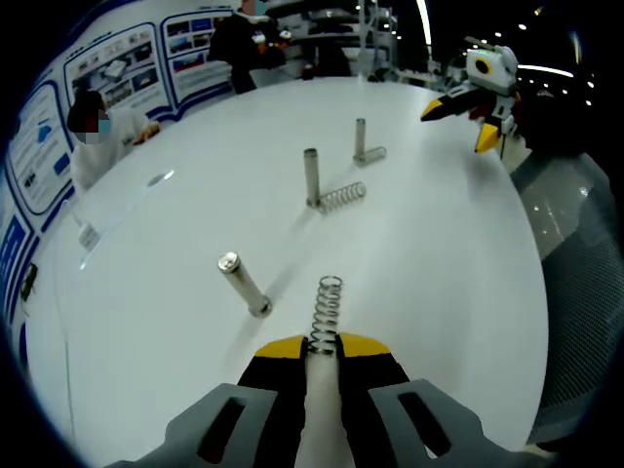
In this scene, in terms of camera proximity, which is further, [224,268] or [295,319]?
[295,319]

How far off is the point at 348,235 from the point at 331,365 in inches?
4.17

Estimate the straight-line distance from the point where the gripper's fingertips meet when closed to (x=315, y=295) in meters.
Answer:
0.03

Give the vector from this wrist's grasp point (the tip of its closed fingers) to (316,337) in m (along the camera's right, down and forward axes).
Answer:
(-0.004, 0.004, 0.006)

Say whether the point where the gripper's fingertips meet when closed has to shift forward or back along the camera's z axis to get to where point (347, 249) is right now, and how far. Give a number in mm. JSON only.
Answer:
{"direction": "forward", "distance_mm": 51}

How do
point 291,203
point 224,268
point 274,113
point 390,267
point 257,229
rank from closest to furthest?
point 224,268
point 390,267
point 257,229
point 291,203
point 274,113

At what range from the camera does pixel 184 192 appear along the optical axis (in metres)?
0.25

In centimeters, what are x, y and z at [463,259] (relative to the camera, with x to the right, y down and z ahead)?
(13.1, 1.8, 15.0)

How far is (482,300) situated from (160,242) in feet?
1.05

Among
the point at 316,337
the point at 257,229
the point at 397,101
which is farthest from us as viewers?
the point at 397,101

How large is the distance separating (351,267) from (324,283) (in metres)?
0.03

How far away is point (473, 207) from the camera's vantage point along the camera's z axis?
19.3 cm

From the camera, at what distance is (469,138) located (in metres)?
0.35

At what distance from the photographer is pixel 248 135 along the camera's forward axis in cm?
36.7

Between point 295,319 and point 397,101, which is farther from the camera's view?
point 397,101

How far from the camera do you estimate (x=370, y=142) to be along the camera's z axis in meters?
0.30

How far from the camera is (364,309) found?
0.13m

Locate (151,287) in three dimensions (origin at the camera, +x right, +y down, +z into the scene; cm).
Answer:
(-15.8, 4.6, 14.8)

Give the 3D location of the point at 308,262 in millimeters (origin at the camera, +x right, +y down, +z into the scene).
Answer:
(-6, 18, 161)

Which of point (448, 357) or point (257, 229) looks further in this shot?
point (257, 229)

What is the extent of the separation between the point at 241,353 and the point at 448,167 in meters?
0.34

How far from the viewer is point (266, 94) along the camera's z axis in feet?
2.54

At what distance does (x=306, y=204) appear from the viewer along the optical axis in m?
0.20

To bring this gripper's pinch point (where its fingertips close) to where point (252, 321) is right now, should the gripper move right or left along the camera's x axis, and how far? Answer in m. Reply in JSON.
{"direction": "left", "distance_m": 0.048}

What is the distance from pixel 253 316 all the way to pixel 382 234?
0.12 meters

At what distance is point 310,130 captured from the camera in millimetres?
351

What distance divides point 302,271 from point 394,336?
0.08 meters
